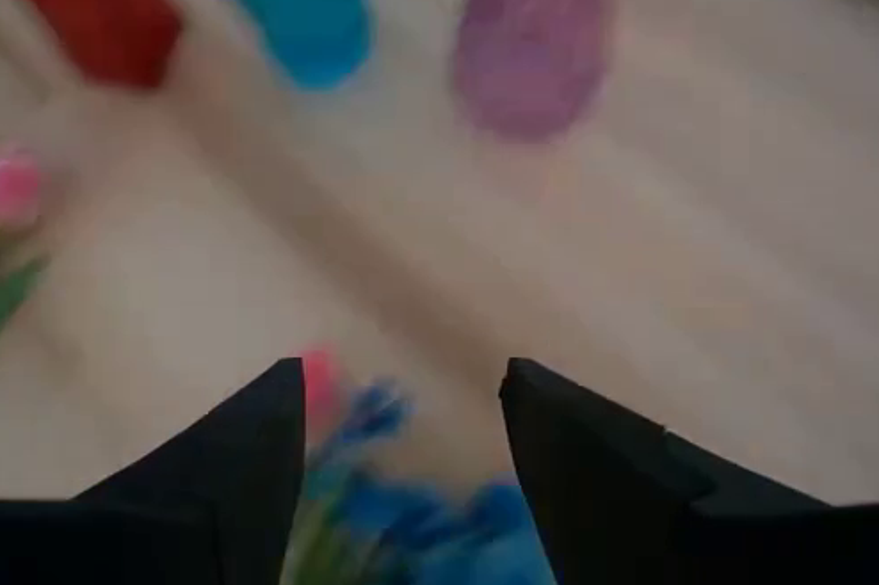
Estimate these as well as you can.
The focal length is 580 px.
- Approaching the red vase located at (107, 11) to sweep it apart from the purple vase located at (525, 24): come at it from the right or left, in camera terms?
= right
- To look directly at the red vase located at (107, 11), should a person sharing the camera's viewpoint turn right or left?
= left
